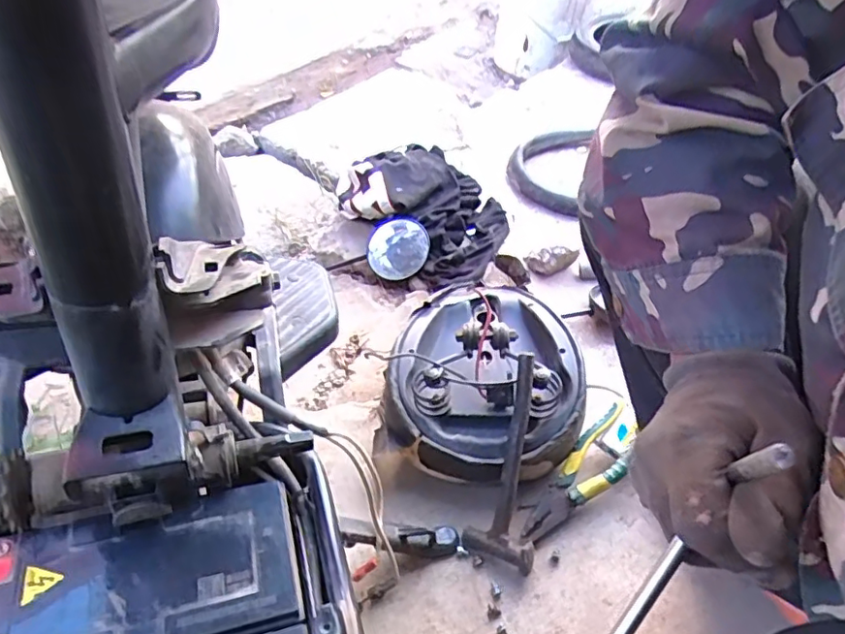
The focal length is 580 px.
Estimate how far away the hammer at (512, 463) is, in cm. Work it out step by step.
Edges: (523, 354), (523, 575)
Actual size across the view: about 23.3 cm
Apparent size = 575 - 354 = 221 px
Distance from the camera = focal length * actual size / apparent size = 580 * 23.3 / 221 = 61.1 cm
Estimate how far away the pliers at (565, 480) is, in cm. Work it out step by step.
Edges: (622, 401), (524, 542)
Actual size across the view: about 18.6 cm
Apparent size = sqrt((622 - 524)^2 + (542 - 401)^2) = 172 px
Distance from the camera = focal length * actual size / apparent size = 580 * 18.6 / 172 = 62.7 cm
